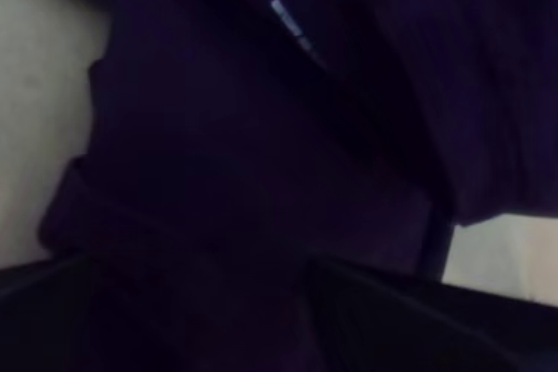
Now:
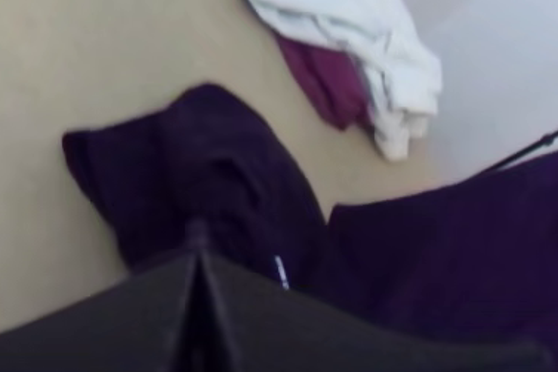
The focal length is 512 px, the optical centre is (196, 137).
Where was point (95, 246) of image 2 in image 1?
out of view
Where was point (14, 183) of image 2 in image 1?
out of view
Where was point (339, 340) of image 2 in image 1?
on the gripper
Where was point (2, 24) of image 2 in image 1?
out of view
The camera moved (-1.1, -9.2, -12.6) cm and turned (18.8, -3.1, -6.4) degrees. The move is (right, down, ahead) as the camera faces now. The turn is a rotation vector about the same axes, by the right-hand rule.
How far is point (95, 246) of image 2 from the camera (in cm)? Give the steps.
Match in image 1: out of view, so can't triangulate
Depth ≈ 29.2 cm
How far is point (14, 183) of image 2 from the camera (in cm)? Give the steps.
Match in image 1: out of view, so can't triangulate
Depth ≈ 28.2 cm
